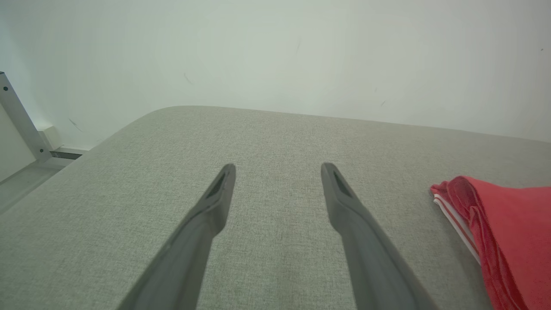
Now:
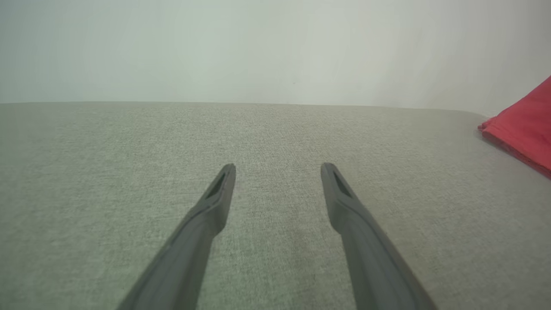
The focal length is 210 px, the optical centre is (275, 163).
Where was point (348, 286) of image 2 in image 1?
[415, 204]
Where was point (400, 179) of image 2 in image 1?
[458, 173]
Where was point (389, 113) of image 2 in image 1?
[465, 135]
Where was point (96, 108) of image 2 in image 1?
[267, 114]
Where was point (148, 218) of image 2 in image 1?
[321, 164]
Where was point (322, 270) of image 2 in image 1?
[402, 196]
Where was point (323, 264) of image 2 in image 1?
[403, 195]
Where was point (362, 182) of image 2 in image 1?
[430, 170]
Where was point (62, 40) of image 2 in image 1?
[236, 71]
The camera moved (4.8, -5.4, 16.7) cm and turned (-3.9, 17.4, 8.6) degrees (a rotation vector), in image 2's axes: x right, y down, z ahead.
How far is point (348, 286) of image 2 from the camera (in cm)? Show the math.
Same point in image 1: (415, 204)
Lens distortion: small
Without the rotation = (415, 204) rotated by (3.9, -17.4, -8.6) degrees = (339, 171)
Disparity in y = 171 - 286 = -115 px
Pixels from centre = 171 - 163 = 8 px
Depth = (focal length * move down - pixels from centre * move ahead) / disparity = (210 * (-5.4) - 8 * 16.7) / (-115) = (-1134 - 133.6) / (-115) = -1267.6 / (-115) = 11.0 cm
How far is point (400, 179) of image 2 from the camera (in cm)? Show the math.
Same point in image 1: (458, 173)
Lens distortion: too large to triangulate
Depth ≈ 18.8 cm
